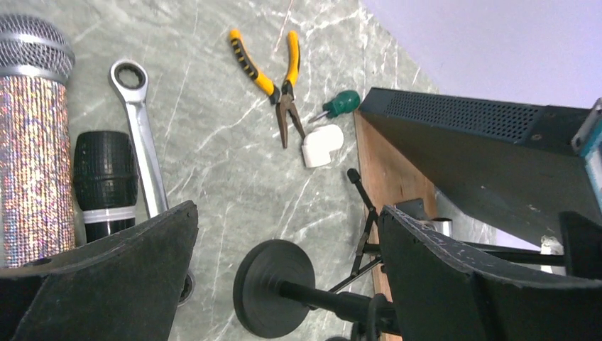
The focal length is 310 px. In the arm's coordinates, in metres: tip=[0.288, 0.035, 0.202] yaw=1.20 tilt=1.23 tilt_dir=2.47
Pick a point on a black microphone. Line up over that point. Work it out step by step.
Black microphone: pixel (106, 178)
Spot straight below the gripper: (163, 224)
Error right in the image ~ -0.058 m
Error up in the image ~ 0.030 m
Image right, in the arm's axes = (cos(yaw), sin(yaw)) = (cos(1.20), sin(1.20)) = (0.362, 0.932)
Image up, in the arm's axes = (-sin(yaw), cos(yaw)) = (-0.932, 0.362)
Move = error right * image right + error up * image up = -0.058 * (0.362, 0.932) + 0.030 * (-0.932, 0.362) = (-0.049, -0.043) m
Goal = tip + move = (0.288, 0.035) + (-0.049, -0.043) = (0.239, -0.008) m
Length of the move = sqrt((-0.049)**2 + (-0.043)**2) = 0.065 m
Already lined up (within 0.02 m)? 0.065 >= 0.02, so no
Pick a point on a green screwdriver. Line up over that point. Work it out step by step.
Green screwdriver: pixel (341, 106)
Spot straight below the gripper: (163, 224)
Error right in the image ~ 0.221 m
Error up in the image ~ 0.182 m
Image right, in the arm's axes = (cos(yaw), sin(yaw)) = (cos(1.20), sin(1.20)) = (0.362, 0.932)
Image up, in the arm's axes = (-sin(yaw), cos(yaw)) = (-0.932, 0.362)
Move = error right * image right + error up * image up = 0.221 * (0.362, 0.932) + 0.182 * (-0.932, 0.362) = (-0.090, 0.272) m
Goal = tip + move = (0.288, 0.035) + (-0.090, 0.272) = (0.198, 0.307) m
Length of the move = sqrt((-0.090)**2 + 0.272**2) = 0.287 m
Already lined up (within 0.02 m)? 0.287 >= 0.02, so no
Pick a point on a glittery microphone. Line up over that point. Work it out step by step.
Glittery microphone: pixel (34, 152)
Spot straight below the gripper: (163, 224)
Error right in the image ~ -0.102 m
Error up in the image ~ 0.043 m
Image right, in the arm's axes = (cos(yaw), sin(yaw)) = (cos(1.20), sin(1.20)) = (0.362, 0.932)
Image up, in the arm's axes = (-sin(yaw), cos(yaw)) = (-0.932, 0.362)
Move = error right * image right + error up * image up = -0.102 * (0.362, 0.932) + 0.043 * (-0.932, 0.362) = (-0.077, -0.079) m
Goal = tip + move = (0.288, 0.035) + (-0.077, -0.079) = (0.211, -0.044) m
Length of the move = sqrt((-0.077)**2 + (-0.079)**2) = 0.110 m
Already lined up (within 0.02 m)? 0.110 >= 0.02, so no
